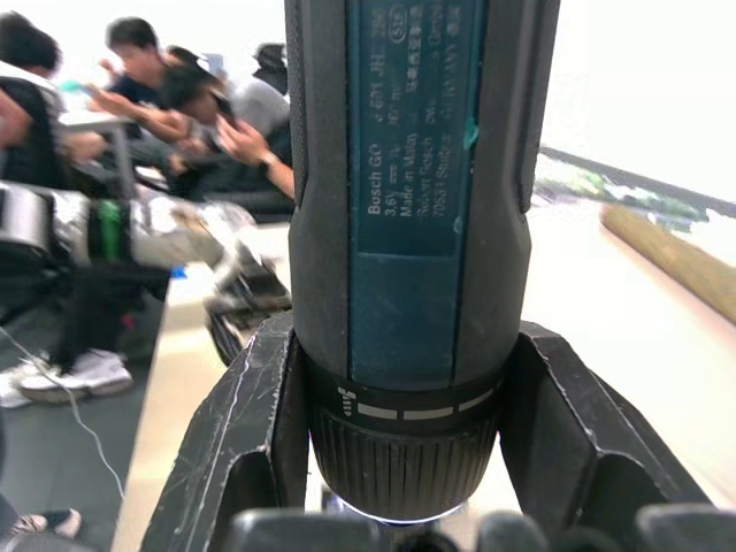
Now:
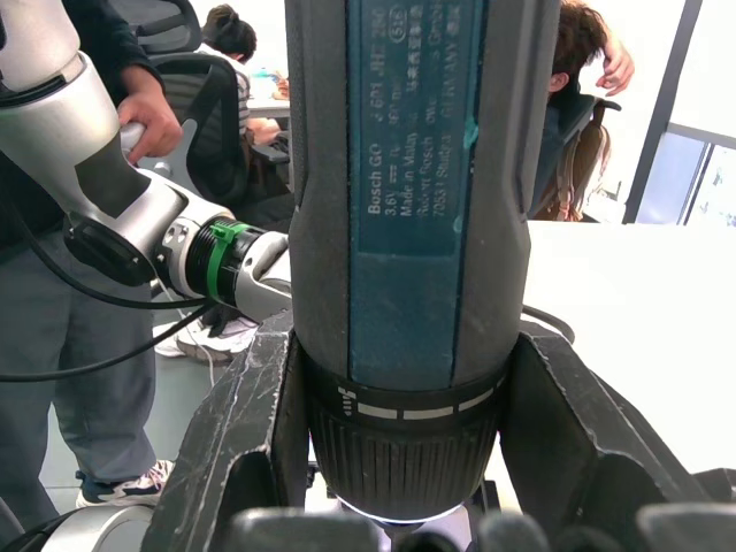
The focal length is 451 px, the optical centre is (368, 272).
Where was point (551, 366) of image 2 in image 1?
on the gripper
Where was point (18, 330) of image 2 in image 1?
out of view
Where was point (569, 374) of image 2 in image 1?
on the gripper
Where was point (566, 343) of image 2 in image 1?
on the gripper
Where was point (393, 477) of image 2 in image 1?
on the gripper
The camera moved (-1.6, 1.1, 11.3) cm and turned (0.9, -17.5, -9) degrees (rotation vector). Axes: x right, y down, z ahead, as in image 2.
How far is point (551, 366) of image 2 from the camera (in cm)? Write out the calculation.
Match in image 1: it moves with the camera, so can't triangulate
Estimated depth ≈ 6.8 cm
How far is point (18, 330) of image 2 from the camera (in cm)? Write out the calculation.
Match in image 1: out of view, so can't triangulate
Estimated depth ≈ 58.3 cm
